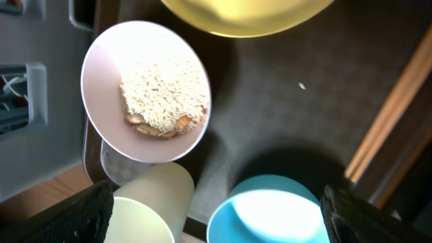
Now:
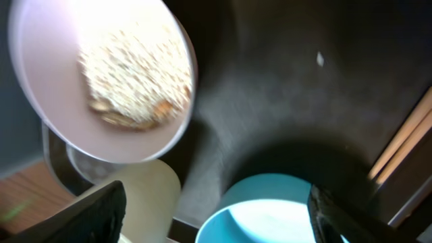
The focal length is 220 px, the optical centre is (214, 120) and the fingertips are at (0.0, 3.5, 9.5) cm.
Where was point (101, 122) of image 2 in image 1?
[135, 132]
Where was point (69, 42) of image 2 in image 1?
[114, 72]
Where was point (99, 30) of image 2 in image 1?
[138, 63]
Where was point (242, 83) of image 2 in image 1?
[245, 103]
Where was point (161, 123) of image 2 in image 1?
[181, 133]
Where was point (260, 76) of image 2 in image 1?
[258, 98]
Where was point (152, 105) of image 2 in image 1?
[176, 119]
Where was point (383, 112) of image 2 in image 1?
[350, 125]
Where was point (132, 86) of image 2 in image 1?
[161, 105]
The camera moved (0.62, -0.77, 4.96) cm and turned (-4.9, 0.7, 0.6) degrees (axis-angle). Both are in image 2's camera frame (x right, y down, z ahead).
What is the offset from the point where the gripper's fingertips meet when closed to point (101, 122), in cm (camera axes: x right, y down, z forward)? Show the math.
Match in image 1: (135, 132)
Lens distortion: small
Corrected for the turn = (135, 132) rotated by (4.9, -0.7, -0.6) degrees = (132, 114)
Shift in x = 132 − 101 = 31 px
Pixels from centre = 132 − 214 = -82 px
Depth = (focal length × move right − pixels from centre × move ahead) ÷ shift = (220 × 0.62 − (-82) × 4.96) ÷ 31 = (136.4 − (-406.72)) ÷ 31 = 543.12 ÷ 31 = 17.5 cm
Right of the camera = (x − centre x) × depth ÷ focal length = (101 − 214) × 17.5 ÷ 220 = -9.0 cm
Down from the camera = (y − centre y) × depth ÷ focal length = (122 − 120) × 17.5 ÷ 220 = 0.2 cm
Offset = (right, down, depth) − fingertips = (-9.0, 0.2, 17.5) − (0.0, 3.5, 9.5) = (-9.0, -3.3, 8.0) cm
Between the fingers? no
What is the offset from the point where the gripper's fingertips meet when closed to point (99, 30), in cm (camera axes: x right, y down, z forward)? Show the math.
Match in image 1: (138, 63)
Lens distortion: small
Corrected for the turn = (138, 63) rotated by (4.9, -0.7, -0.6) degrees = (132, 43)
Shift in x = 132 − 99 = 33 px
Pixels from centre = 132 − 214 = -82 px
Depth = (focal length × move right − pixels from centre × move ahead) ÷ shift = (220 × 0.62 − (-82) × 4.96) ÷ 33 = (136.4 − (-406.72)) ÷ 33 = 543.12 ÷ 33 = 16.5 cm
Right of the camera ≈ -8.7 cm
Down from the camera ≈ -6.9 cm
Offset = (right, down, depth) − fingertips = (-8.7, -6.9, 16.5) − (0.0, 3.5, 9.5) = (-8.7, -10.4, 7.0) cm
Between the fingers? no
